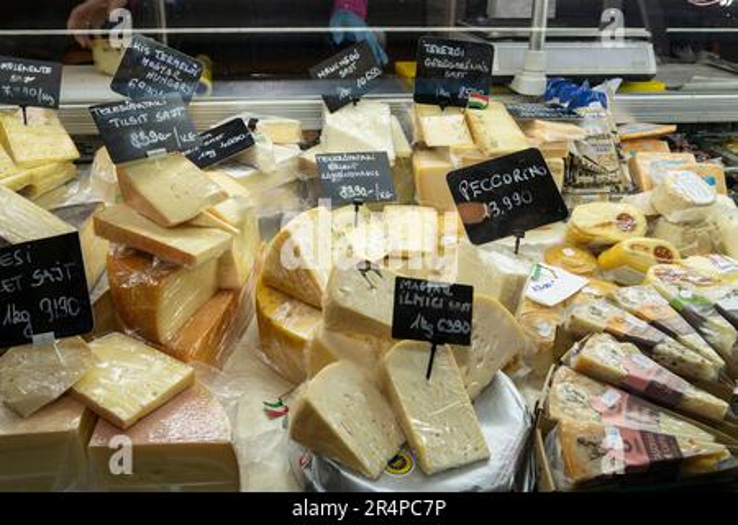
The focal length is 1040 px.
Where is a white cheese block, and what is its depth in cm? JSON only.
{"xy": [433, 407], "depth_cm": 89.9}
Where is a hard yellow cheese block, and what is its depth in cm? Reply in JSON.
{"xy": [171, 448], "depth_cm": 90.7}
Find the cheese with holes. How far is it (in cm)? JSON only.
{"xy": [610, 407], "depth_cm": 91.9}
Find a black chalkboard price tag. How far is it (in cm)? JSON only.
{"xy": [505, 196], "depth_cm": 105.5}
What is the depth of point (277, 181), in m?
1.27
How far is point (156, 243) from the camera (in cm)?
102.1
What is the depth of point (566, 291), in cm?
110.0
